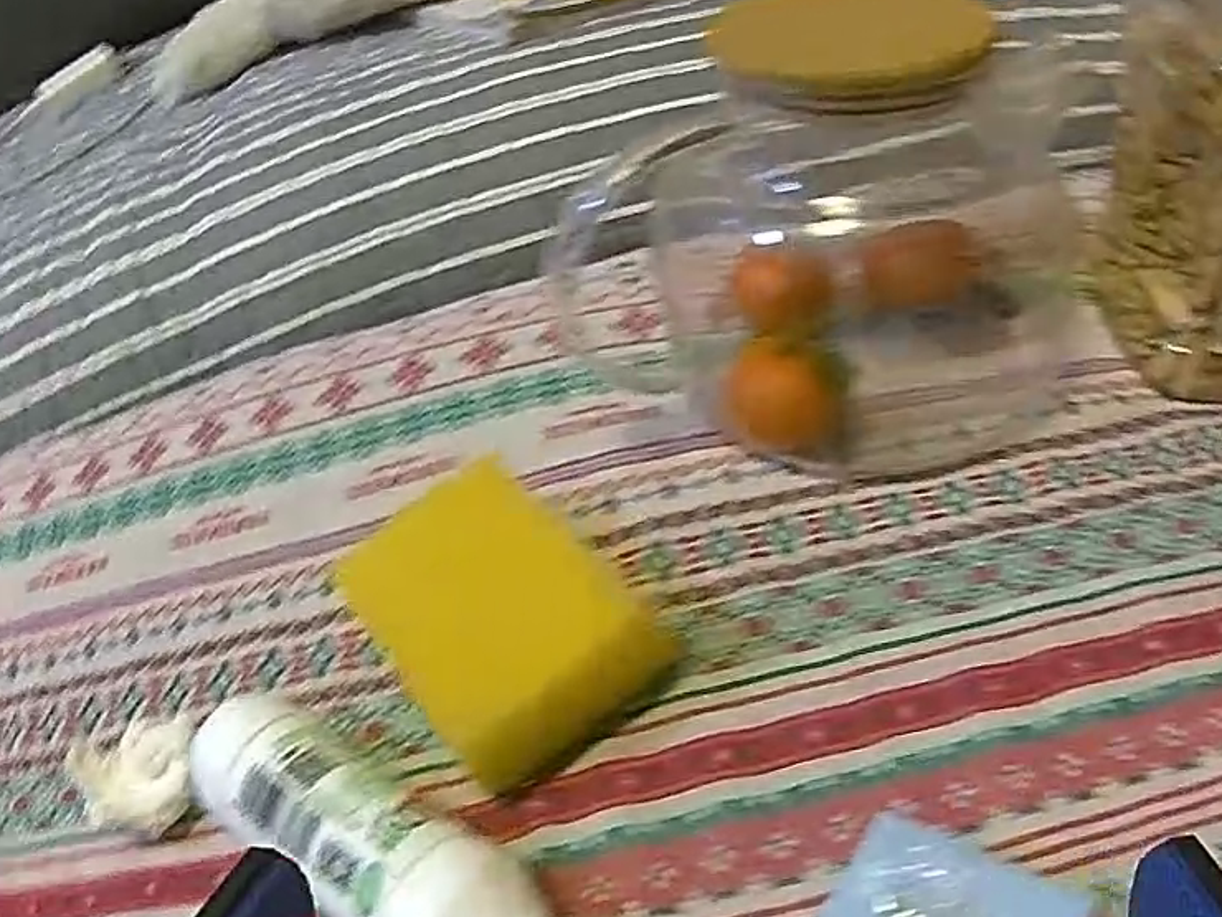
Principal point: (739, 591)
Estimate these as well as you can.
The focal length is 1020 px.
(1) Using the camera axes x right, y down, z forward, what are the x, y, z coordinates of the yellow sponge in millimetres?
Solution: -50, 16, 247
